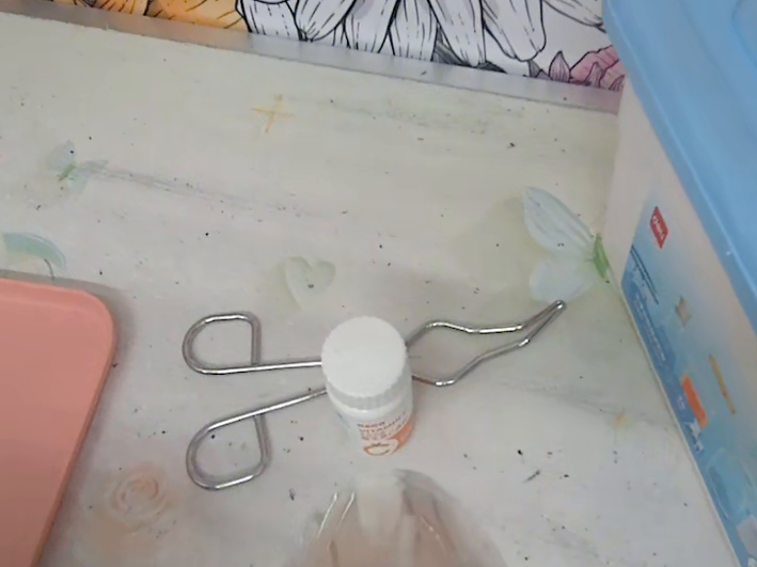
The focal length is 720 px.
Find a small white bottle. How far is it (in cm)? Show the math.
Pixel: (366, 366)
Edges: (329, 396), (410, 377)
Apparent size = √((410 − 329)² + (396 − 377)²) = 83 px
True size ≈ 4.0 cm
Distance from the camera = focal length × true size / apparent size = 720 × 4.0 / 83 = 34.7 cm
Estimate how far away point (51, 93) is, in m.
0.556
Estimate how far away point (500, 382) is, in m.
0.431
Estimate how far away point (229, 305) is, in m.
0.461
